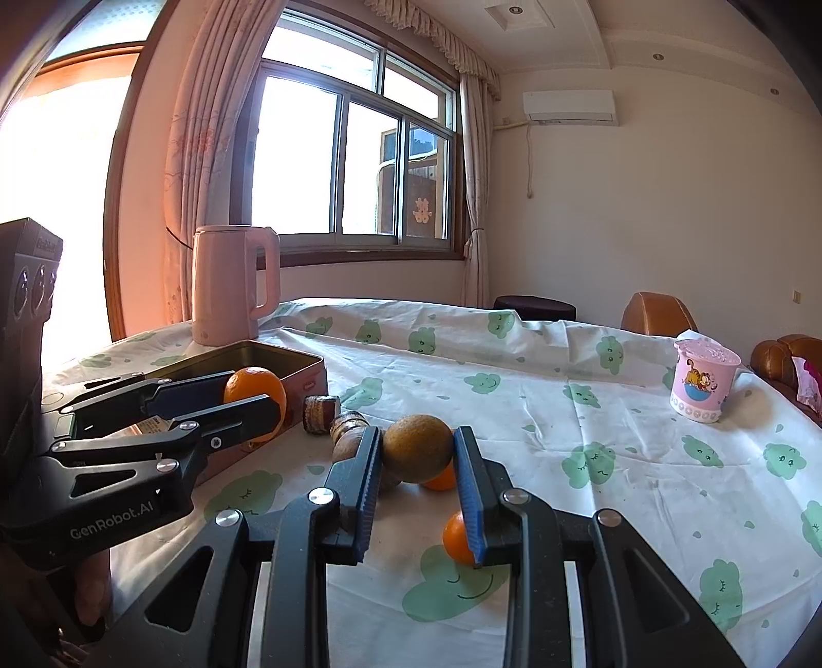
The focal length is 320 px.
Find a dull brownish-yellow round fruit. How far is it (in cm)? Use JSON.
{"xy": [417, 446], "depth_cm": 10.5}
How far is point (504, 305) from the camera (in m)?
2.069
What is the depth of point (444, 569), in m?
0.139
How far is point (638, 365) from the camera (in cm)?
37.0
